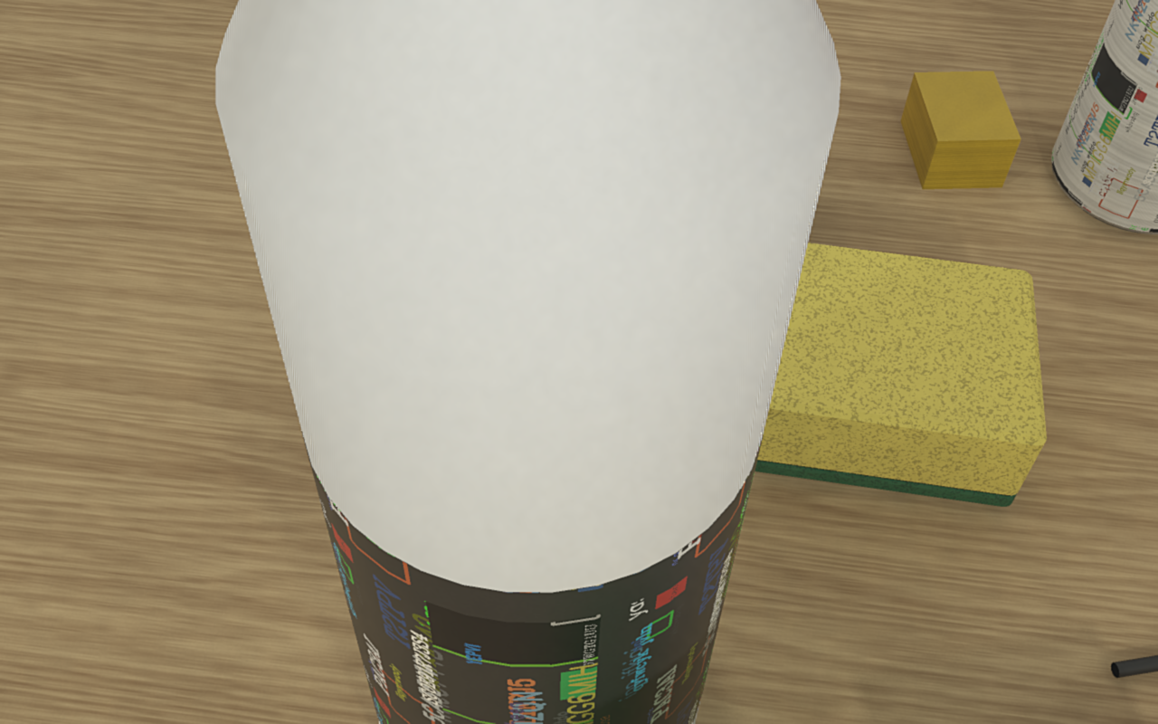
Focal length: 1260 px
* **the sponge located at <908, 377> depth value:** 39.2 centimetres
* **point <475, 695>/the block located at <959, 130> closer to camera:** point <475, 695>
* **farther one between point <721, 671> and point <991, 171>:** point <991, 171>
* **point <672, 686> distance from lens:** 27.0 centimetres
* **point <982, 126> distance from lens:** 48.5 centimetres
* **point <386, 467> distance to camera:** 19.3 centimetres
